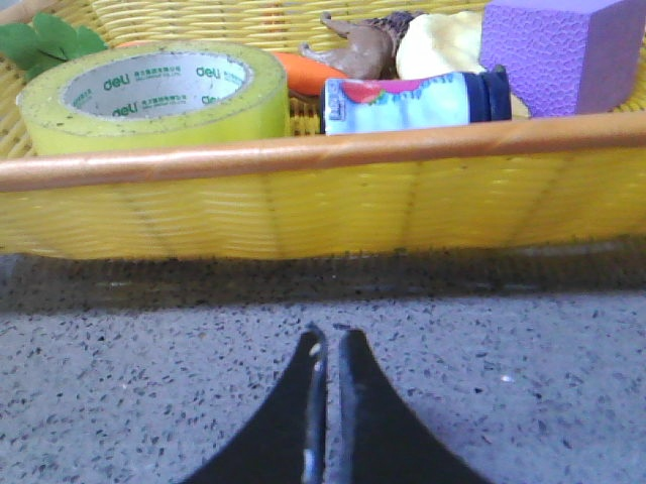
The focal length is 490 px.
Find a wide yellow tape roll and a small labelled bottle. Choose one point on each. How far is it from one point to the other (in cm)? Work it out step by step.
Wide yellow tape roll: at (155, 95), depth ~ 26.0 cm
Small labelled bottle: at (454, 98), depth ~ 21.3 cm
Gap across the image ~ 14.5 cm
Depth gap = 26.0 - 21.3 = 4.7 cm
Distance = sqrt(gap across the image**2 + depth gap**2) = sqrt(14.5**2 + 4.7**2) = 15.2 cm
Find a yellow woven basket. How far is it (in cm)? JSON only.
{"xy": [515, 184], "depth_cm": 15.4}
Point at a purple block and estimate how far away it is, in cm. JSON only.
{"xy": [568, 52], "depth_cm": 24.6}
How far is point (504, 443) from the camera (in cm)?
14.4
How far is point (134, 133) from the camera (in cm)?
18.1
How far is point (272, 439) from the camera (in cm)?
7.2
